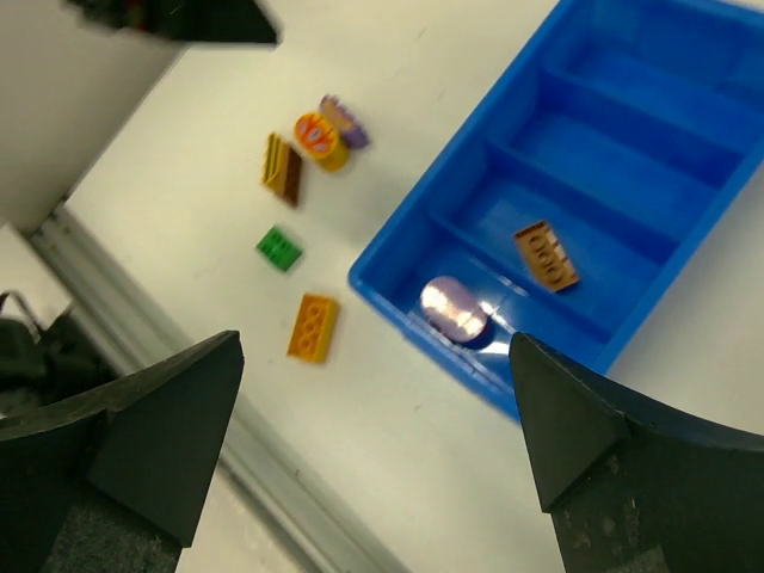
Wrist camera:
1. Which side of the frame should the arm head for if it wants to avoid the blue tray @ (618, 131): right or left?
left
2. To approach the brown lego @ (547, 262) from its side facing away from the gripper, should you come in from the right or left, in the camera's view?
right
